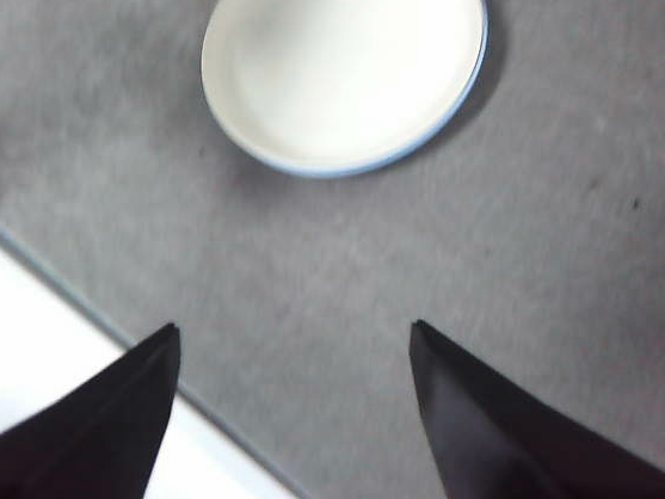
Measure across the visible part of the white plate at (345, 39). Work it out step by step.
True span: about 21.4 cm
Edges: (203, 51), (482, 51)
Span in the image = 482 - 203 = 279 px
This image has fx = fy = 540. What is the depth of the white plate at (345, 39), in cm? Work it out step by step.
Depth = focal length * true span / span in the image = 540 * 21.4 / 279 = 41.4 cm
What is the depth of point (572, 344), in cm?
30.2
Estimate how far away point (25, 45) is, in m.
0.547
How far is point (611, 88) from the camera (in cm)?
33.7
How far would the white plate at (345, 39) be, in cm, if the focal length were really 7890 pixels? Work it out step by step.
Depth = focal length * true span / span in the image = 7890 * 21.4 / 279 = 605.2 cm
